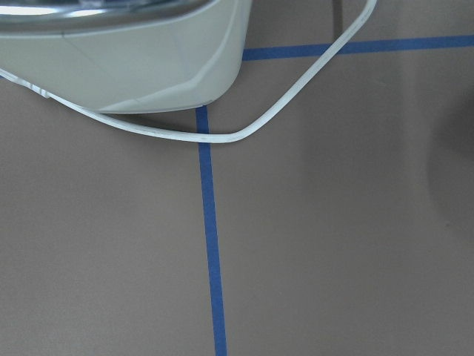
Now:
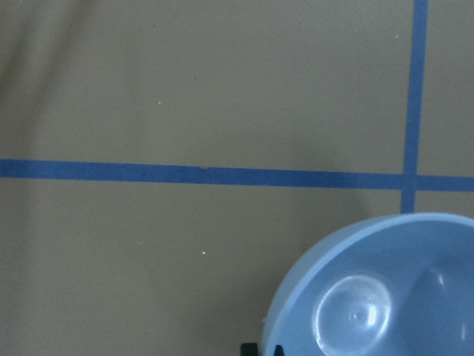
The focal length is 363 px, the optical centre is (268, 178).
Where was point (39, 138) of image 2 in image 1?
[401, 27]
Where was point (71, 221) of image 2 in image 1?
[424, 77]
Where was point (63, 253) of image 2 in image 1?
[421, 98]
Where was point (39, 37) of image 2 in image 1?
out of view
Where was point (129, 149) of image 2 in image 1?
[453, 29]
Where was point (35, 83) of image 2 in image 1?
out of view
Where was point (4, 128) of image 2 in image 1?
[380, 23]
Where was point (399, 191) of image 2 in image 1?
out of view
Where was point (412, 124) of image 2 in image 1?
out of view
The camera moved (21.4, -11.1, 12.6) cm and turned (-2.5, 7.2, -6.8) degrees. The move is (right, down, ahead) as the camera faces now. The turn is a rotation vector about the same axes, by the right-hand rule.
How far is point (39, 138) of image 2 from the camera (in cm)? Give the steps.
Same point in image 1: (401, 27)
Lens distortion: small
Corrected for the turn = (401, 27) rotated by (2.5, -7.2, 6.8) degrees = (370, 29)
Parallax in x = 370 - 39 = 331 px
Pixels from centre = 370 - 268 = 102 px
Depth = (focal length * move right - pixels from centre * move ahead) / parallax = (363 * 21.4 - 102 * 12.6) / 331 = (7768.2 - 1285.2) / 331 = 6483 / 331 = 19.6 cm
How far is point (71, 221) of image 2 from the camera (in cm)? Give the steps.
Same point in image 1: (424, 77)
Lens distortion: small
Corrected for the turn = (424, 77) rotated by (2.5, -7.2, 6.8) degrees = (385, 81)
Parallax in x = 385 - 71 = 314 px
Pixels from centre = 385 - 268 = 117 px
Depth = (focal length * move right - pixels from centre * move ahead) / parallax = (363 * 21.4 - 117 * 12.6) / 314 = (7768.2 - 1474.2) / 314 = 6294 / 314 = 20.0 cm
